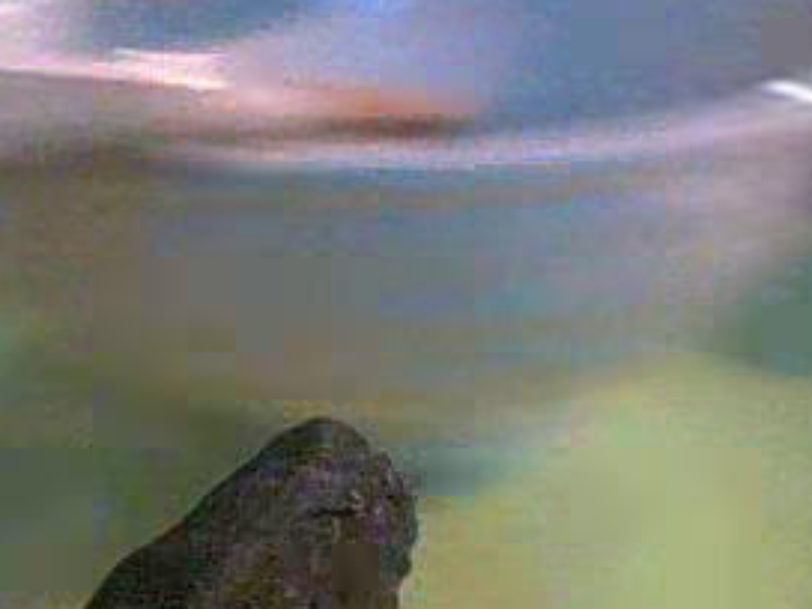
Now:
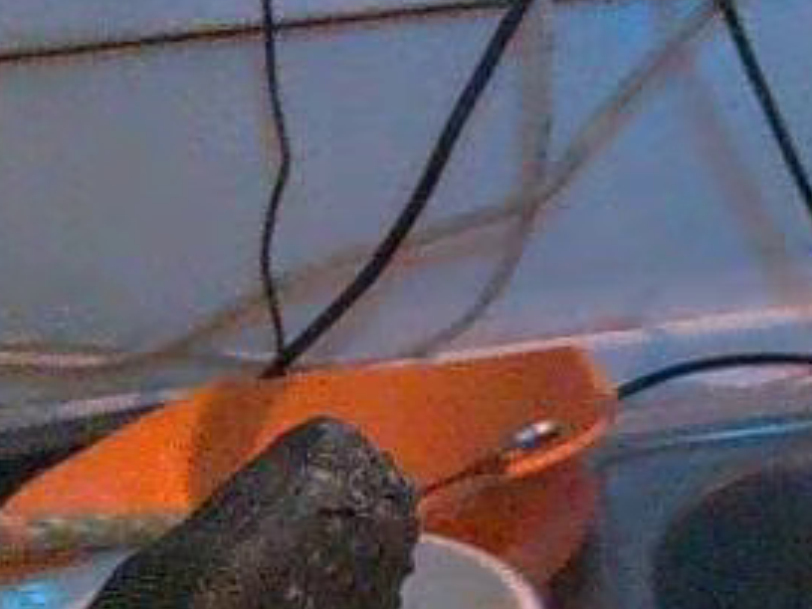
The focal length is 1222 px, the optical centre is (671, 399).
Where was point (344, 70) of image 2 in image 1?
out of view
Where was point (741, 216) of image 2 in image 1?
out of view
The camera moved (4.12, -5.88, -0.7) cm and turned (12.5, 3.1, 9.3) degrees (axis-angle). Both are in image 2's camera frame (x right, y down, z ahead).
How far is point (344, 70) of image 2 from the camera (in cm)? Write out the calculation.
In image 1: out of view, so can't triangulate
Depth by eye ≈ 52.8 cm
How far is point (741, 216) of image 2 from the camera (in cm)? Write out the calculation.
In image 1: out of view, so can't triangulate
Depth by eye ≈ 56.7 cm
